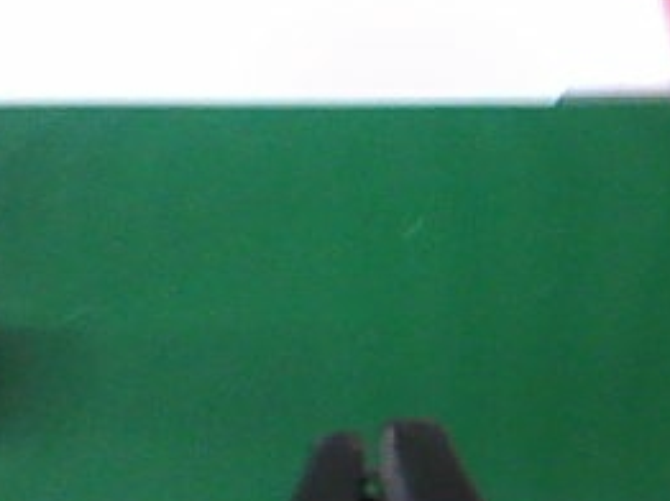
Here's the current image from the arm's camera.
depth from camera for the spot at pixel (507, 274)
13.1 in.
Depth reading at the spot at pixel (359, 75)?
19.5 in.
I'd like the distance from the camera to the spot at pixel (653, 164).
14.0 in.
